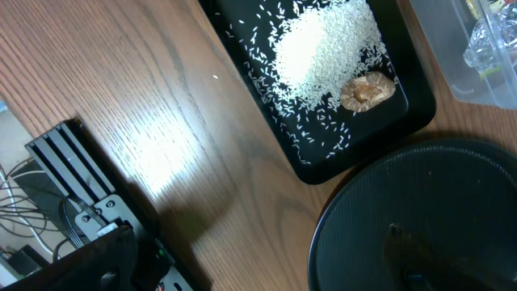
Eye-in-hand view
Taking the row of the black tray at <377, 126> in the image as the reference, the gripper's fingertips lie below it.
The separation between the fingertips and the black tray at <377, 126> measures 304 millimeters.
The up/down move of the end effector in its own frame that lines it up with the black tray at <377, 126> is 58 millimeters down.
